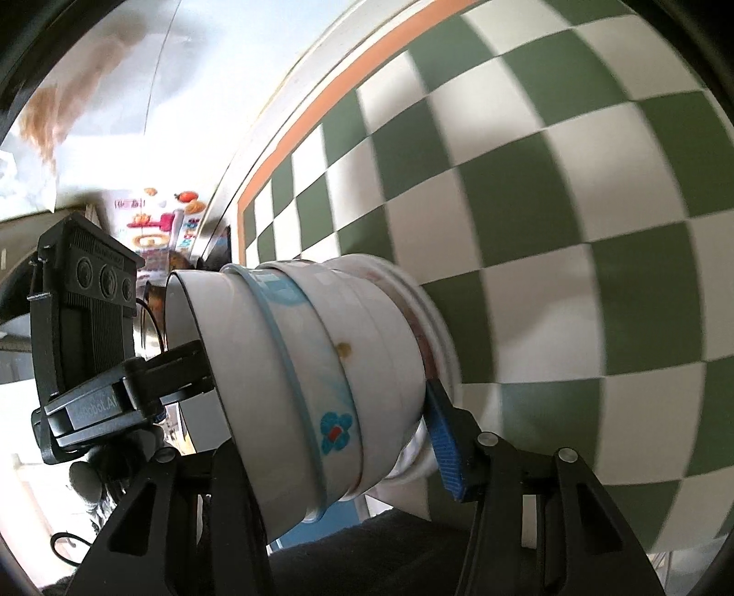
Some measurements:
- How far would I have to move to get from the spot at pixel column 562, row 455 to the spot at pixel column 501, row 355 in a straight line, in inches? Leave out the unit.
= 4.2
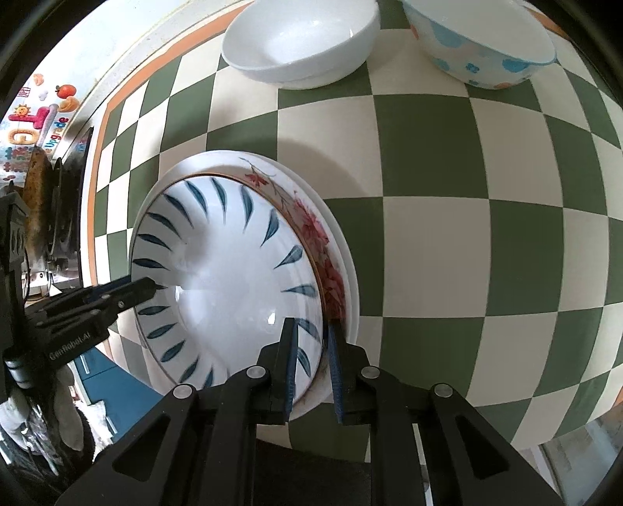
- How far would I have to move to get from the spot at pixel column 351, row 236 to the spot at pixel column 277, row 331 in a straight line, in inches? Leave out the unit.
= 3.1
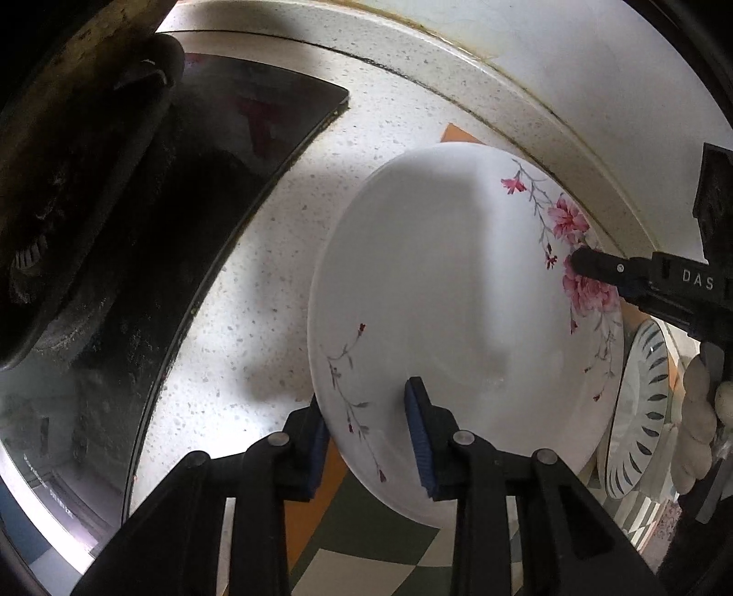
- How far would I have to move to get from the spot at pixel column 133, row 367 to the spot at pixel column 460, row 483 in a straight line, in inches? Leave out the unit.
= 6.5
